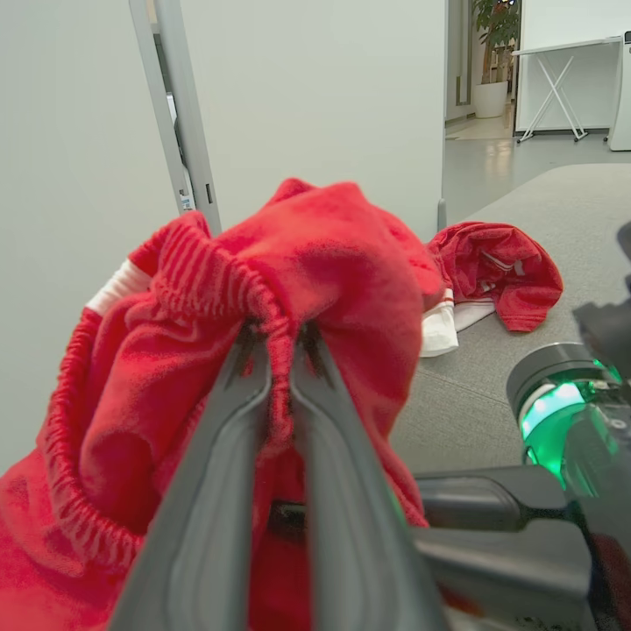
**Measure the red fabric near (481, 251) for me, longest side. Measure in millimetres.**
146 mm

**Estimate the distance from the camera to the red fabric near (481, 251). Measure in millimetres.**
463 mm

